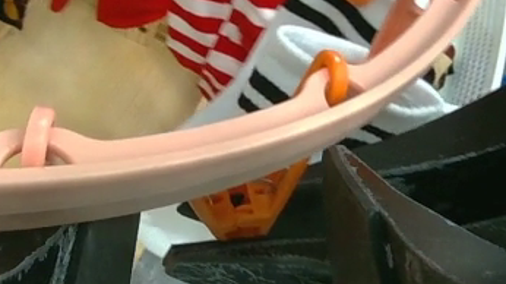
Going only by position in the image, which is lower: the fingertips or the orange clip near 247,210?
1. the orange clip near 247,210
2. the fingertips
1.
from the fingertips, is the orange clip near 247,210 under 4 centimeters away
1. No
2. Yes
2.
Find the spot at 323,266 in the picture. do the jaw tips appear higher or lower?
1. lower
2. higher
2.
